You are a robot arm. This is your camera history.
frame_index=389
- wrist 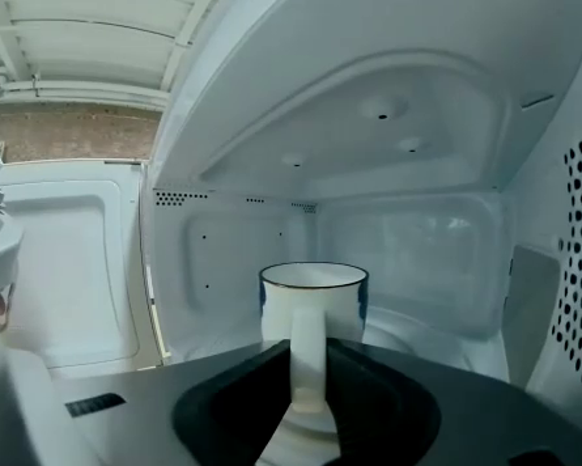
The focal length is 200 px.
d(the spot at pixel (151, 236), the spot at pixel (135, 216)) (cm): 3
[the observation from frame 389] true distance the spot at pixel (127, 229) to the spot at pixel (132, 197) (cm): 3
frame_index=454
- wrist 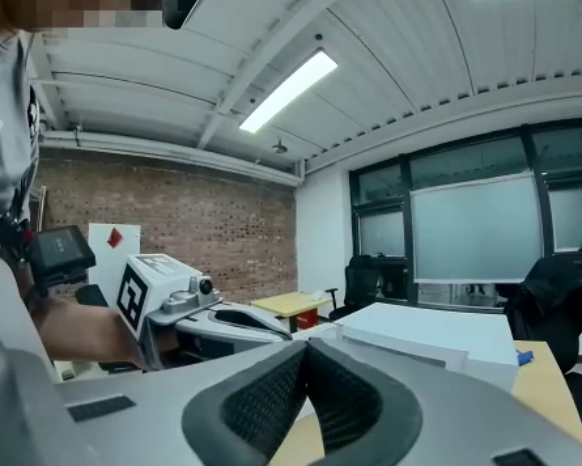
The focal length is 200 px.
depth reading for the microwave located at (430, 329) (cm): 40
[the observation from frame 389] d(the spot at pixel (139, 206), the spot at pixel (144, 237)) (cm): 3
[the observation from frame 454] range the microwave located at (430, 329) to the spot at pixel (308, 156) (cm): 350
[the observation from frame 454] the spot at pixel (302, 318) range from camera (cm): 293
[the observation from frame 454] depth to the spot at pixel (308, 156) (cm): 349
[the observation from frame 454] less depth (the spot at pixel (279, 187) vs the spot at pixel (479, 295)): spot at pixel (479, 295)
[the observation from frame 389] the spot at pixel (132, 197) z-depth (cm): 18
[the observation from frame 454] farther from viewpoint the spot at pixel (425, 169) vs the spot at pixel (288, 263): spot at pixel (288, 263)
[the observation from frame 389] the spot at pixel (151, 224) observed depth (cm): 20
